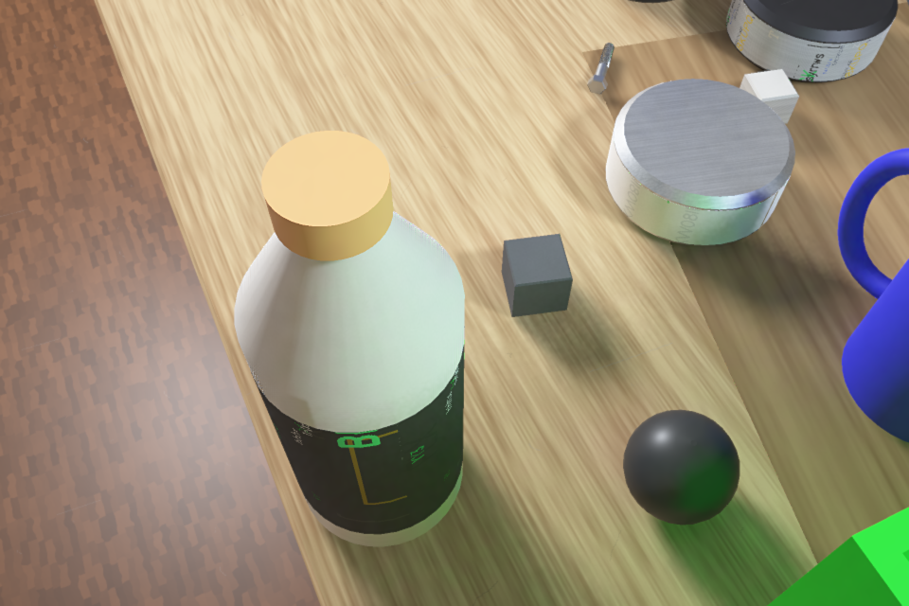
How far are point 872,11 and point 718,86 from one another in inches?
4.26

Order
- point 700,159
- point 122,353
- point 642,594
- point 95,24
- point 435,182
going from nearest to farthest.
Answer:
point 642,594, point 700,159, point 435,182, point 122,353, point 95,24

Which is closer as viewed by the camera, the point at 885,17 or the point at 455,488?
the point at 455,488

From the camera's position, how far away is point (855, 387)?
1.157 ft

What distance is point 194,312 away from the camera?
1397 millimetres

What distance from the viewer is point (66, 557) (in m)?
1.171

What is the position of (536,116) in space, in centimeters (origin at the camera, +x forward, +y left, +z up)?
(45.1, -4.4, 10.0)

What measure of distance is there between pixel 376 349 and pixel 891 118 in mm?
362

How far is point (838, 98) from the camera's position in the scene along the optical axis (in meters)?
0.458

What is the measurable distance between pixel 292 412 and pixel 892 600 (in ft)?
0.549

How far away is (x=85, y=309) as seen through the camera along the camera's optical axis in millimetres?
1402

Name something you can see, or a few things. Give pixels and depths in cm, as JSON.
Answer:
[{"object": "can", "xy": [698, 162], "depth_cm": 38.5}, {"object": "cube", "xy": [536, 275], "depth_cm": 36.2}]

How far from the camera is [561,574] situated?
31.6cm

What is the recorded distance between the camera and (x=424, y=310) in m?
0.222

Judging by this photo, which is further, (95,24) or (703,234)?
(95,24)

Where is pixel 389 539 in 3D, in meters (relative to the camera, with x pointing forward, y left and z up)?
(0.316, 0.024, -0.089)

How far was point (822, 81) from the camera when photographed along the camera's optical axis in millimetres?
459

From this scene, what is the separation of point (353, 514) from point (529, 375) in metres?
0.107
